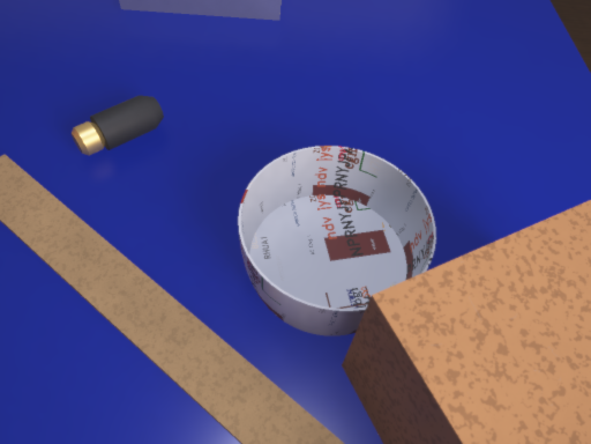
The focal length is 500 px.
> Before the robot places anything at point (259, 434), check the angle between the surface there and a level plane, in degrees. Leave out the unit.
0
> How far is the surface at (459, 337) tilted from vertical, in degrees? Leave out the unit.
90
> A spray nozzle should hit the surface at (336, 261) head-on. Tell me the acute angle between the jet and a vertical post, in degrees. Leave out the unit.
0
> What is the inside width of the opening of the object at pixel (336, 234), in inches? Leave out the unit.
3.5
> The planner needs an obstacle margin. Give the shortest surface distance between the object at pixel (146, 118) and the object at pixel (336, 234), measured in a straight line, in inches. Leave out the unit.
3.5
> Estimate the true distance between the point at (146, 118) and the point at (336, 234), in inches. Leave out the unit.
5.2
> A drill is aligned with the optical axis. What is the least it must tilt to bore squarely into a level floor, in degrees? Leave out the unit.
34
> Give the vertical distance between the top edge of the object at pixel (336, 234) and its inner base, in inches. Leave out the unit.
1.4
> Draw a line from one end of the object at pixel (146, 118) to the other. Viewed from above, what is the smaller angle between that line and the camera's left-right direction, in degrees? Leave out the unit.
38
